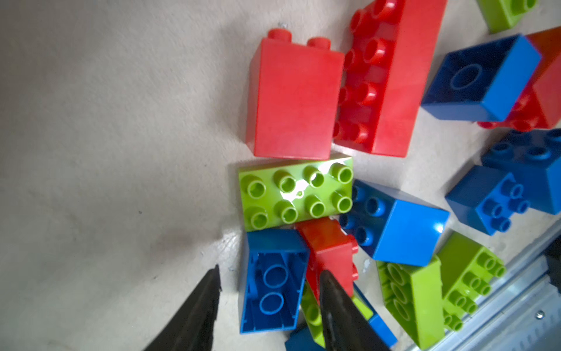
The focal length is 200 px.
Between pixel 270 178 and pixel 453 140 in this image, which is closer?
pixel 270 178

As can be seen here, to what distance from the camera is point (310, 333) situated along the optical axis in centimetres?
13.6

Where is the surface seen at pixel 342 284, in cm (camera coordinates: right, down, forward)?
(3.7, 5.6, 10.2)

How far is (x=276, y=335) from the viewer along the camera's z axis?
0.139 meters

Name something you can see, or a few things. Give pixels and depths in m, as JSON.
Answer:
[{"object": "upturned blue brick", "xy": [273, 292], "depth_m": 0.100}, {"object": "red brick", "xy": [331, 252], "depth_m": 0.097}, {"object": "tabletop", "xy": [106, 152], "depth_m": 0.092}]

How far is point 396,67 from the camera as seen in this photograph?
82 mm

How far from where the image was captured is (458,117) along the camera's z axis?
11.4cm

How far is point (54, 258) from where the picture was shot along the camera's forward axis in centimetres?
9.8

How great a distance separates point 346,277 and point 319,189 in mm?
45

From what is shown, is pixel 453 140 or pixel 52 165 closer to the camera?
pixel 52 165

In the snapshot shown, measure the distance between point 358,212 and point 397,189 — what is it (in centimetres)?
3.6

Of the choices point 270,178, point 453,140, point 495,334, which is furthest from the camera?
point 495,334

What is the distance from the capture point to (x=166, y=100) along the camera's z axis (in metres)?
0.092

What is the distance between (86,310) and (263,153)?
0.129m

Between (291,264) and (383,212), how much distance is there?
2.14 inches

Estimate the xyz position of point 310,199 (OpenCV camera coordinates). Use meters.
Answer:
(0.020, 0.014, 0.104)

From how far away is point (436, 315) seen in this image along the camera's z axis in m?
0.131

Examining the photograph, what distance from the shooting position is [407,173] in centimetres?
12.9
